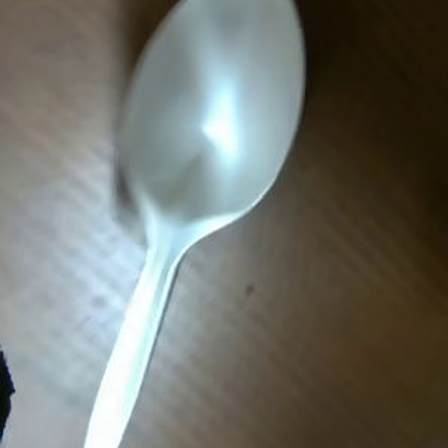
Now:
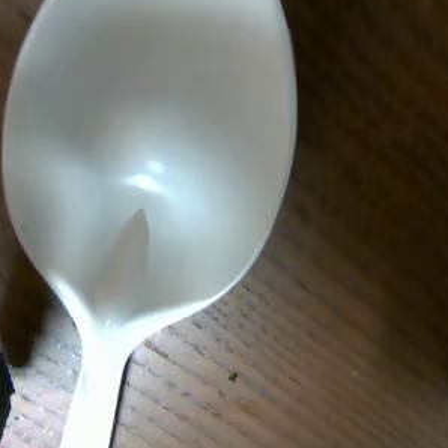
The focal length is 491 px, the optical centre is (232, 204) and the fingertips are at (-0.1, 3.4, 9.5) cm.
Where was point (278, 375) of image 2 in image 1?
[282, 290]
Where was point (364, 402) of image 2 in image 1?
[340, 318]
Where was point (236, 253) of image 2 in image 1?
[259, 175]
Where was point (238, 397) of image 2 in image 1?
[250, 309]
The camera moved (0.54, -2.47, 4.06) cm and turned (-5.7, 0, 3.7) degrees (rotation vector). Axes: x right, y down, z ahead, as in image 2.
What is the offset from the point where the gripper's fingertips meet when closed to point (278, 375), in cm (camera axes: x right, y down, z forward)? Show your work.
In image 1: (282, 290)
Lens distortion: small
Corrected for the turn = (282, 290) rotated by (5.7, 0, -3.7) degrees = (285, 237)
Disparity in y = 237 − 375 = -138 px
Pixels from centre = 237 − 204 = 33 px
Depth = (focal length × move down − pixels from centre × move ahead) ÷ disparity = (491 × (-2.47) − 33 × 4.06) ÷ (-138) = (-1212.77 − 133.98) ÷ (-138) = -1346.75 ÷ (-138) = 9.8 cm
Right of the camera = (x − centre x) × depth ÷ focal length = (278 − 232) × 9.8 ÷ 491 = 0.9 cm
Down from the camera = (y − centre y) × depth ÷ focal length = (375 − 204) × 9.8 ÷ 491 = 3.4 cm
From the fingertips = (right, down, depth) − fingertips = (0.9, 3.4, 9.8) − (-0.1, 3.4, 9.5) = (1.0, 0.0, 0.3) cm
Between the fingers? yes
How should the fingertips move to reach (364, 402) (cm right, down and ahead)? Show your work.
In image 1: (340, 318)
Lens distortion: small
Corrected for the turn = (340, 318) rotated by (5.7, 0, -3.7) degrees = (344, 261)
Disparity in y = 261 − 402 = -141 px
Pixels from centre = 261 − 204 = 57 px
Depth = (focal length × move down − pixels from centre × move ahead) ÷ disparity = (491 × (-2.47) − 57 × 4.06) ÷ (-141) = (-1212.77 − 231.42) ÷ (-141) = -1444.19 ÷ (-141) = 10.2 cm
Right of the camera = (x − centre x) × depth ÷ focal length = (364 − 232) × 10.2 ÷ 491 = 2.7 cm
Down from the camera = (y − centre y) × depth ÷ focal length = (402 − 204) × 10.2 ÷ 491 = 4.1 cm
From the fingertips = (right, down, depth) − fingertips = (2.7, 4.1, 10.2) − (-0.1, 3.4, 9.5) = (2.8, 0.7, 0.7) cm
Between the fingers? maybe
